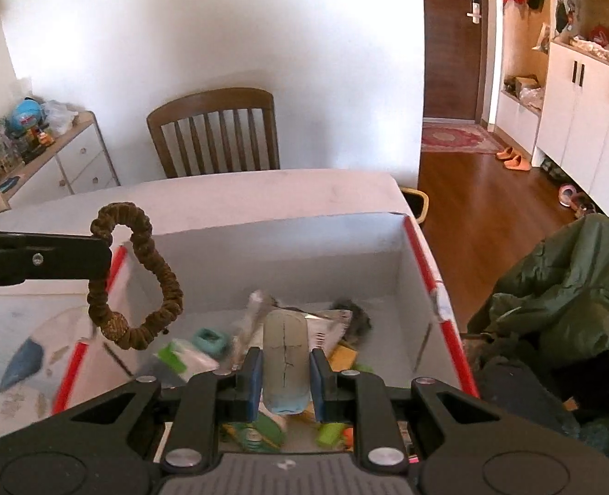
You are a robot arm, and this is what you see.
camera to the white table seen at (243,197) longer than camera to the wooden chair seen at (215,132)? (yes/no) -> No.
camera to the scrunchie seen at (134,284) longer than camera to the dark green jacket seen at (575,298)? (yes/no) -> No.
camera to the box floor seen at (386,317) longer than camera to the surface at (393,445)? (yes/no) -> Yes.
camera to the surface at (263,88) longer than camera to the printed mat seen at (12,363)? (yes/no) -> Yes.
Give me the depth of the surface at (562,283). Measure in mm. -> 493
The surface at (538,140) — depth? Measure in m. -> 1.967
